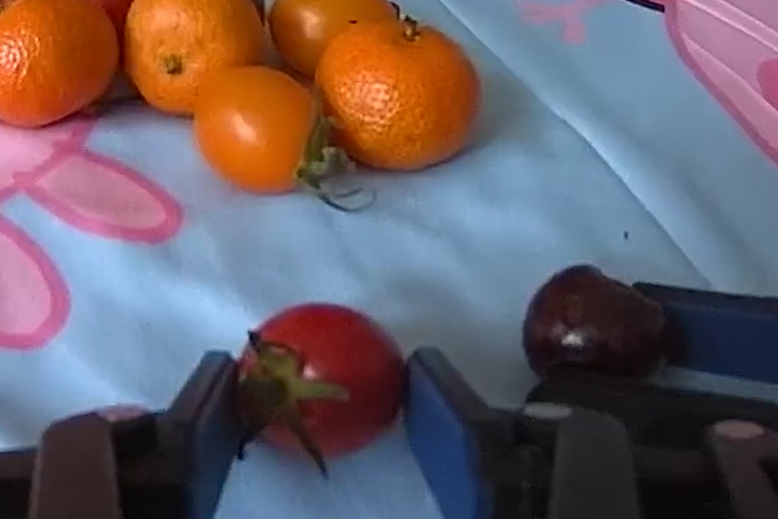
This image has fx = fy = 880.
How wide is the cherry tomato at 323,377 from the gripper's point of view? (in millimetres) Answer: About 29 mm.
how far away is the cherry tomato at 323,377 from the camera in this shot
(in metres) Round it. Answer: The depth is 0.15 m.
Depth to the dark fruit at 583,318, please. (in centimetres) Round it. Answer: It's 17 cm away.
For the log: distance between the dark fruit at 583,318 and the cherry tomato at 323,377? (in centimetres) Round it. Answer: They're about 5 cm apart.
